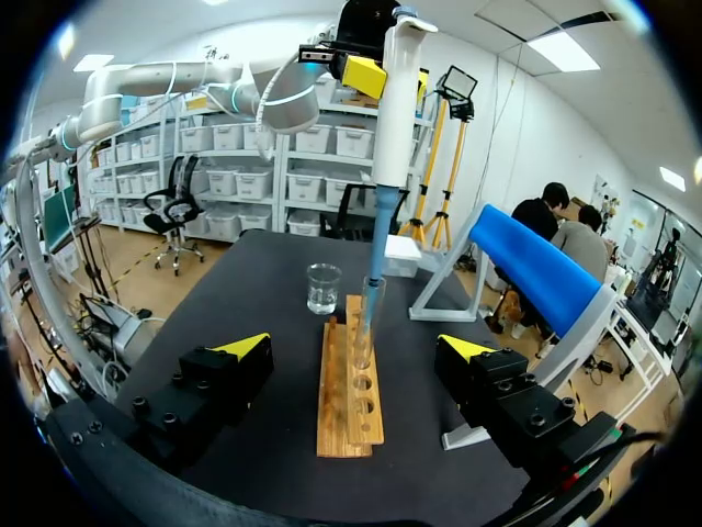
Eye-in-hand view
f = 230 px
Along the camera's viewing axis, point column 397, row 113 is 4.9 inches out.
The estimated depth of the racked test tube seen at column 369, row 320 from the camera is 8.5 inches.
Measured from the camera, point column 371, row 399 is 8.4 inches away.
